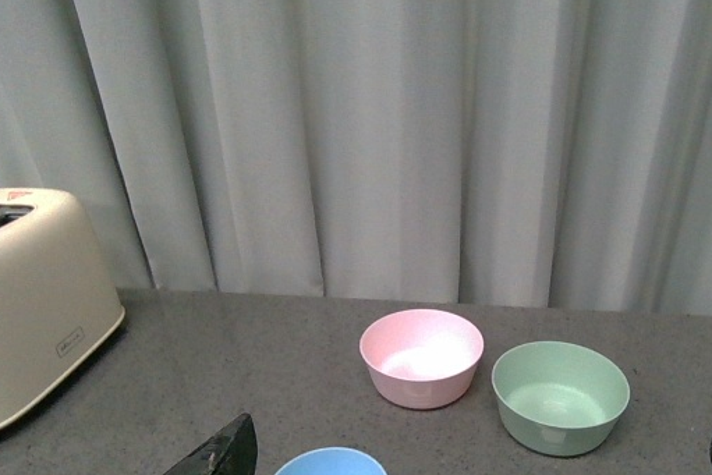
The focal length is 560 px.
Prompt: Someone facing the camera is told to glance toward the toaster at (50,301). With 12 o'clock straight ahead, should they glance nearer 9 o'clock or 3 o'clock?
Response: 3 o'clock

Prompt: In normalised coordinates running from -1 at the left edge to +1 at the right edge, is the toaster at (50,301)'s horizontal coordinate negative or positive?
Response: negative

